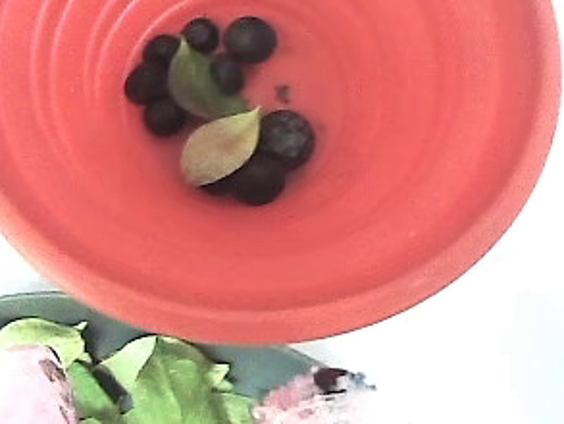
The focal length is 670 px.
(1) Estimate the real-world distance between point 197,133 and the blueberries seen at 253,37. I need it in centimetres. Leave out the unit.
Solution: 4.0
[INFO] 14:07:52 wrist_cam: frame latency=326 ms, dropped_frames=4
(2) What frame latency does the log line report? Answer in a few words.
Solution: 326 ms
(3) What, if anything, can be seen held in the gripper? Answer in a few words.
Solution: Nothing that can be seen
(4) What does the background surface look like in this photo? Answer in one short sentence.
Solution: It is a plain, bright white surface.
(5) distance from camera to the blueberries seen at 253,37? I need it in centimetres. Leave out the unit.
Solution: 22.1
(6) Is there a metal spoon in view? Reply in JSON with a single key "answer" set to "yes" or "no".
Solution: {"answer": "no"}
